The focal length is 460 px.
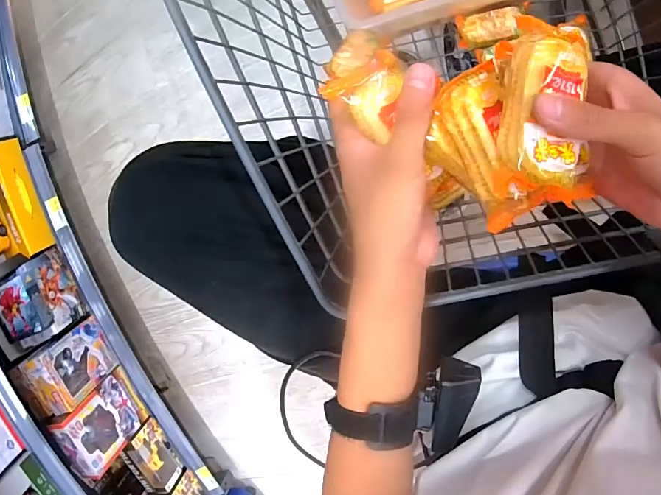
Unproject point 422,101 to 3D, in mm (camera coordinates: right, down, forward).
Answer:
(49, -83, 242)

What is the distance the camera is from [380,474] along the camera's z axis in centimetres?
28.6

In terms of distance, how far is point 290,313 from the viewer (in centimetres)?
40.4

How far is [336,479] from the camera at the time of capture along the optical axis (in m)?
0.297

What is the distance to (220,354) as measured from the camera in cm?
127.2

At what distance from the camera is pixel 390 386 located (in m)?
0.280

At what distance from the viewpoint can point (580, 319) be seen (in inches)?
13.91

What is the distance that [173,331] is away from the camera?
130.0 centimetres

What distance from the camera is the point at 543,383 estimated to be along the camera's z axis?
13.06 inches

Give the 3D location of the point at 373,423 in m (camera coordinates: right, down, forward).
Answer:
(0.026, 0.114, 0.281)

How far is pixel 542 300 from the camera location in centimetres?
37.8

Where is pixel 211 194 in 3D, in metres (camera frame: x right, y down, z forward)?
(-0.103, -0.046, 0.382)
